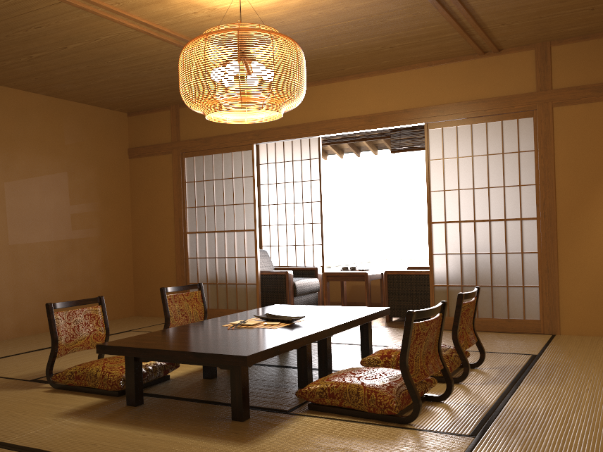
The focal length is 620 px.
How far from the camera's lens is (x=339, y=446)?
2.69 meters

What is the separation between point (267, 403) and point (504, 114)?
3.55m

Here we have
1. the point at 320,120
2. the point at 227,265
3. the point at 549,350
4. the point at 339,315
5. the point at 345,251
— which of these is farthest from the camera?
the point at 345,251

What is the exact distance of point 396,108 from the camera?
6048 millimetres

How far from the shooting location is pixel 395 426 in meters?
2.96

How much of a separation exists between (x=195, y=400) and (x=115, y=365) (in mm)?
632

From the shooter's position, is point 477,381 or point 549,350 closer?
point 477,381

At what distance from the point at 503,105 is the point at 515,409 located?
318cm

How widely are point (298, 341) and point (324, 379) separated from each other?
9.7 inches

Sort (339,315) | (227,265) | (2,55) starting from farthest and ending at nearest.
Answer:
(227,265), (2,55), (339,315)

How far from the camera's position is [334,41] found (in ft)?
16.9

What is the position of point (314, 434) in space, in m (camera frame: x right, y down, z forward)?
(0.06, 0.96, 2.87)

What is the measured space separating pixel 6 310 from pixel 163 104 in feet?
9.37

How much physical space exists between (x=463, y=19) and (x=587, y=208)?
1899mm

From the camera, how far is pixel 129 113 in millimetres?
7627

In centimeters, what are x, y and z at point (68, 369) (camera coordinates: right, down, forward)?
(-146, 90, 385)

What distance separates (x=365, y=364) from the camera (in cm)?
399

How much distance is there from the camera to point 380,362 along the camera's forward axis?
3.95 m

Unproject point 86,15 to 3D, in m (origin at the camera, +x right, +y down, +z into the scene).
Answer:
(-1.50, -1.46, 4.33)

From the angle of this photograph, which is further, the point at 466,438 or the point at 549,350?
the point at 549,350

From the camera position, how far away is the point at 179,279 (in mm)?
7272

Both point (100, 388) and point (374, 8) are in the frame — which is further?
point (374, 8)

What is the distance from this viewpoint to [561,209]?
5369 mm
